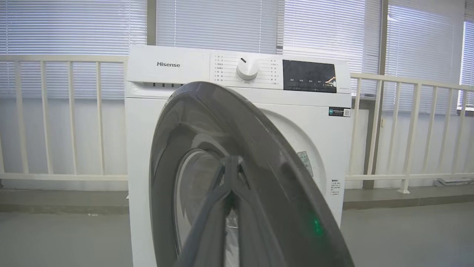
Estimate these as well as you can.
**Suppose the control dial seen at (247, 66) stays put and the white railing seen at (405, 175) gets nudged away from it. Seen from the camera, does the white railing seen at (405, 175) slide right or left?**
right

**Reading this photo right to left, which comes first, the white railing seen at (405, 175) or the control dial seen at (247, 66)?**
the white railing

